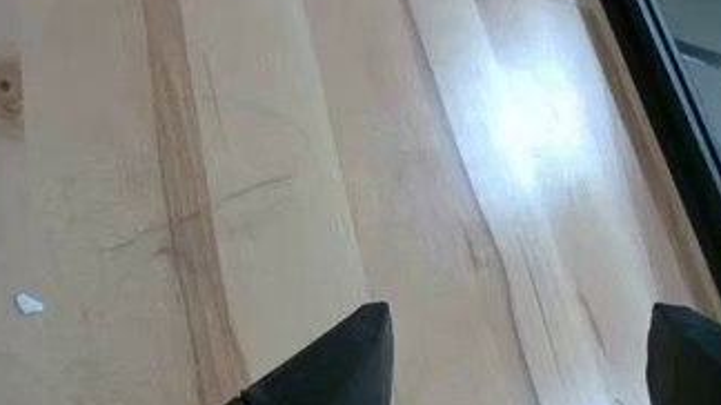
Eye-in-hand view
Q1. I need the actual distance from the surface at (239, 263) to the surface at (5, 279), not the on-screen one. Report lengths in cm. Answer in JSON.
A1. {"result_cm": 5}

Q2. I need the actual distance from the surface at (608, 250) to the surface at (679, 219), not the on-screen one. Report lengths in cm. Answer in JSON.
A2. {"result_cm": 6}

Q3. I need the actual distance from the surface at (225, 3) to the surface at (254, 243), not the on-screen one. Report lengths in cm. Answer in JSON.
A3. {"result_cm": 8}

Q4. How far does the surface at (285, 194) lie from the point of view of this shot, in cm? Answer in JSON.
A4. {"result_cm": 22}

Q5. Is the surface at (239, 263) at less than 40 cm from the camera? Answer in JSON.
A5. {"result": true}

